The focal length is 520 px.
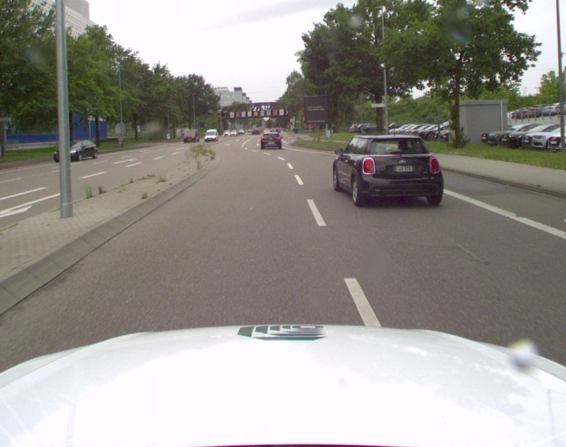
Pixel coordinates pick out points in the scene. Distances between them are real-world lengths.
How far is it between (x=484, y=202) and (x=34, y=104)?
53227mm

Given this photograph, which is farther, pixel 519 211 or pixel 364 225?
pixel 519 211

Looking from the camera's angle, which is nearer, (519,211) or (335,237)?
(335,237)

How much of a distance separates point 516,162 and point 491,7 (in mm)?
12093

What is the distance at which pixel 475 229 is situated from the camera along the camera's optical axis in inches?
308

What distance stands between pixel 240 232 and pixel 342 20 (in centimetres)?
3949

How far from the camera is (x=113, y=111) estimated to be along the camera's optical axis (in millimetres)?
59045

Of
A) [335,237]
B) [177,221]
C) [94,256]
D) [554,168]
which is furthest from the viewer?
[554,168]

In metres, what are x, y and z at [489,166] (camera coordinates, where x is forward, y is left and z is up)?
(17.33, -6.78, 1.90)

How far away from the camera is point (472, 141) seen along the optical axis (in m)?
32.1

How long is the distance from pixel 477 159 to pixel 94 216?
52.8ft

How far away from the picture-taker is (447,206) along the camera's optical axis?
9.80 m

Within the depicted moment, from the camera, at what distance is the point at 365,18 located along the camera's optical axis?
147 feet

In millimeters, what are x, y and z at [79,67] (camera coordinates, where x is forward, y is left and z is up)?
(54744, 22262, 16684)

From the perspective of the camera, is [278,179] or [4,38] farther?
[4,38]

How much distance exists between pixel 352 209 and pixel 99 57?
56997 millimetres

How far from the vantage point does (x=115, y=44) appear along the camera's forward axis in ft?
206

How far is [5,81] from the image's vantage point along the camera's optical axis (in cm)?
4594

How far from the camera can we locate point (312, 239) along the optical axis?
7.31 meters

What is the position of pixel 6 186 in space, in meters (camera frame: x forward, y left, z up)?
(18.31, 9.73, 1.33)

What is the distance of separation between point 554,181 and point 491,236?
6.58 meters

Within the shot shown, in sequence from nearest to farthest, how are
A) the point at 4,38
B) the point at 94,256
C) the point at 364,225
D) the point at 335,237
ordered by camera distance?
the point at 94,256 → the point at 335,237 → the point at 364,225 → the point at 4,38

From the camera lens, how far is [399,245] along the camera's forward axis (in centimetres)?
694
